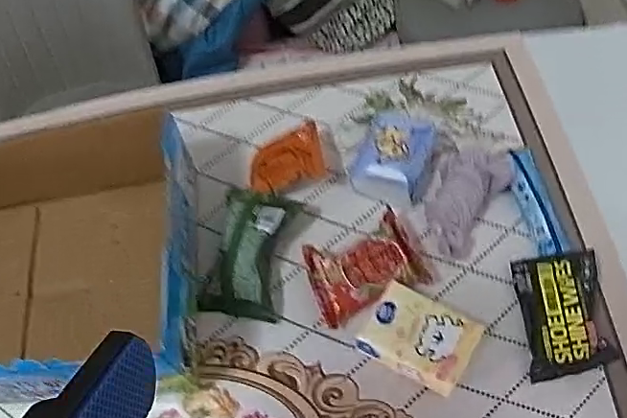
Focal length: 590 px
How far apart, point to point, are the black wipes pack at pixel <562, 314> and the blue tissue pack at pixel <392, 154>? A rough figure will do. 24 centimeters.
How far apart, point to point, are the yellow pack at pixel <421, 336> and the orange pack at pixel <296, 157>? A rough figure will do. 23 centimeters.
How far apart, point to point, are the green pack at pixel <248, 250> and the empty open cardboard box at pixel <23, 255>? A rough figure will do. 29 centimeters.
